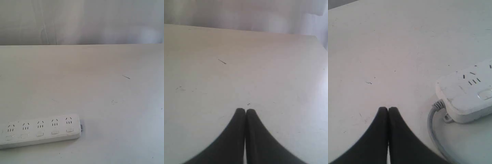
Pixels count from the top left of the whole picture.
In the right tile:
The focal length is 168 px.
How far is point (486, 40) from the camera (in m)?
0.314
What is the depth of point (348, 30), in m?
0.490
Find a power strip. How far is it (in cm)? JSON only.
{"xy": [468, 98], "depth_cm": 20.2}
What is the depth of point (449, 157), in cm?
18.9
